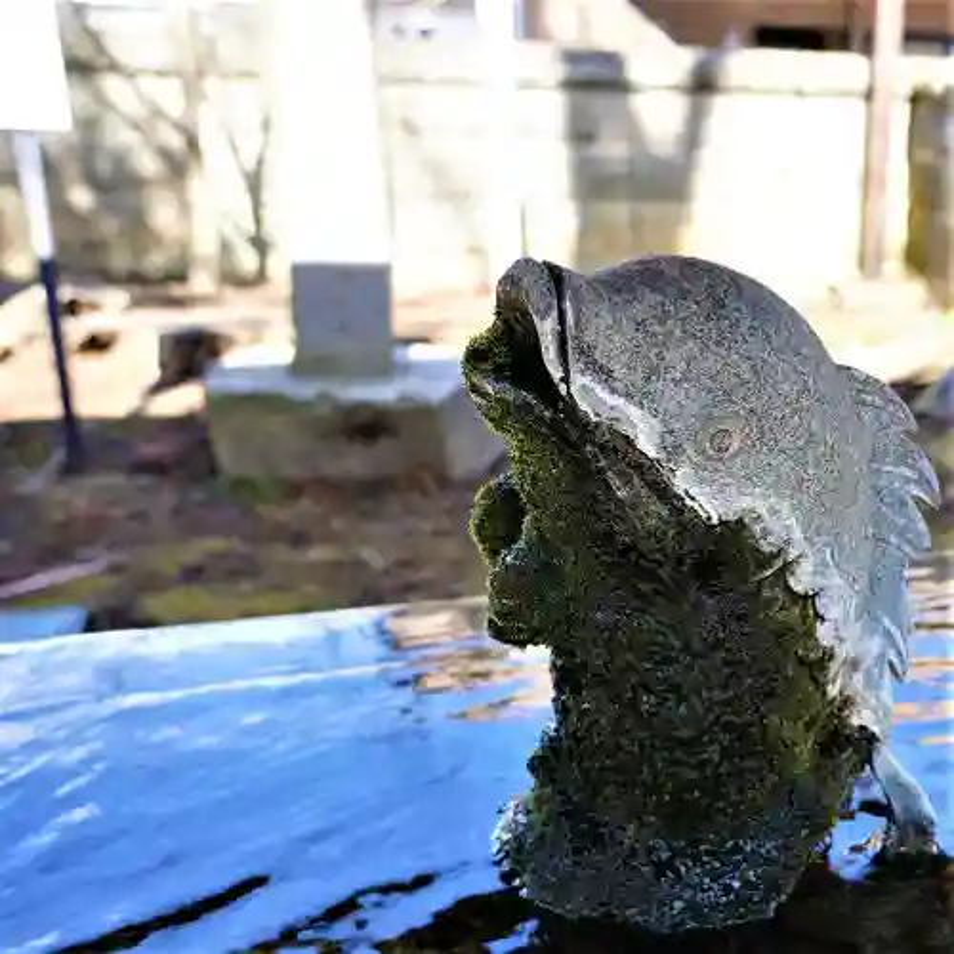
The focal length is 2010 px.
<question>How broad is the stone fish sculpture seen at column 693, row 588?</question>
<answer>The stone fish sculpture seen at column 693, row 588: about 0.22 m.</answer>
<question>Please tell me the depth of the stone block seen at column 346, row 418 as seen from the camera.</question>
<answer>Maybe 3.37 m.</answer>
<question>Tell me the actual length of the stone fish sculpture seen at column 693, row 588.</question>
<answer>Estimated 0.33 m.</answer>
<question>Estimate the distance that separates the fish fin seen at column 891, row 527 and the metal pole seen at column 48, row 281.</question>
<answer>Just about 2.81 m.</answer>
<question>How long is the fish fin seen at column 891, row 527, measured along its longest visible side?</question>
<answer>Around 0.16 m, longest side.</answer>
